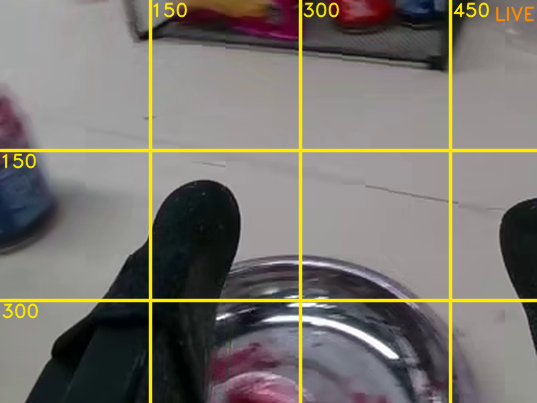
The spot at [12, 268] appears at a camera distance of thirty-one centimetres.
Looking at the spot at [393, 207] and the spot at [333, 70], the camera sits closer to the spot at [393, 207].
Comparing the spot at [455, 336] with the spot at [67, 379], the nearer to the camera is the spot at [67, 379].
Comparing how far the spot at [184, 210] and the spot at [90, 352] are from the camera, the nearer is the spot at [90, 352].
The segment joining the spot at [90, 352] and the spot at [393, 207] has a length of twenty-seven centimetres.
